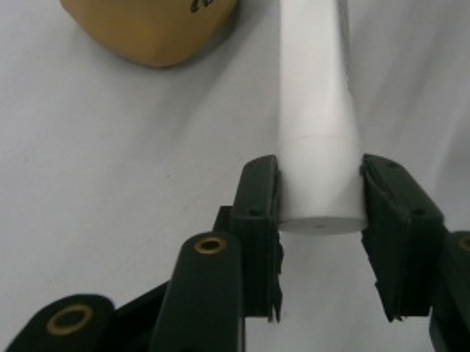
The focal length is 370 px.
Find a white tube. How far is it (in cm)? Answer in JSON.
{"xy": [319, 150], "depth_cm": 8.2}
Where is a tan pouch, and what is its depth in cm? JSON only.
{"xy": [152, 7], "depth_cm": 13.5}
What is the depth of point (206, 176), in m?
0.161
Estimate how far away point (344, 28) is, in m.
0.100
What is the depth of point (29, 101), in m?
0.164
